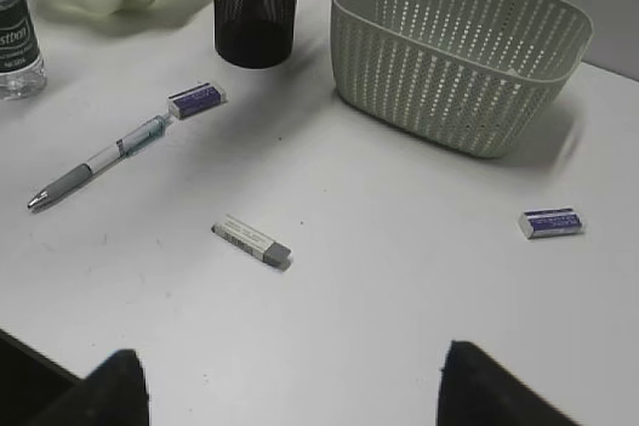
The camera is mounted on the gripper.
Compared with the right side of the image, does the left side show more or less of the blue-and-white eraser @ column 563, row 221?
less
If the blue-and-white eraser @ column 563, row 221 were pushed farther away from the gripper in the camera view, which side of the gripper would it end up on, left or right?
right
